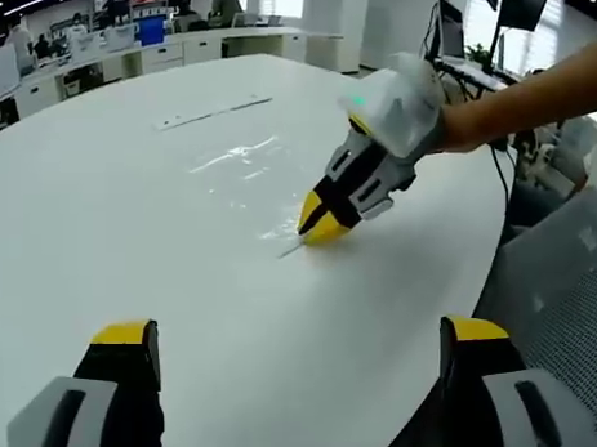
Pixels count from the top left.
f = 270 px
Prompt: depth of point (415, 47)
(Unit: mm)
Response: approx. 3527 millimetres

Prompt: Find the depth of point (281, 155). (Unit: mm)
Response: approx. 429 millimetres

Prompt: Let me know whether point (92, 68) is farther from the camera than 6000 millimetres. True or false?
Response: false

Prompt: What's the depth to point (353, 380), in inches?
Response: approx. 7.5 inches

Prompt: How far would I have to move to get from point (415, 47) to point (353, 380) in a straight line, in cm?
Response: approx. 489.1 centimetres

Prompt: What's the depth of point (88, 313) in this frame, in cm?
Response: approx. 19.5 centimetres

